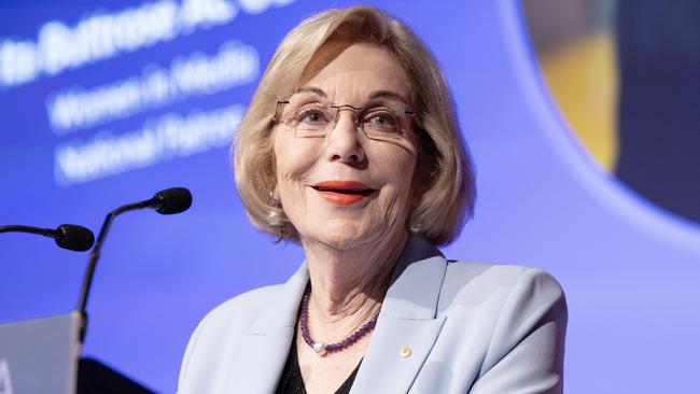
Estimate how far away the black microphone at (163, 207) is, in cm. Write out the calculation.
Edges: (190, 192), (79, 333)
Actual size across the view ≈ 43.5 cm
Size in the image = √((190 − 79)² + (333 − 192)²) = 179 px
Focal length ≈ 2020 px
Distance from the camera = focal length × actual size / size in the image = 2020 × 43.5 / 179 = 490.9 cm
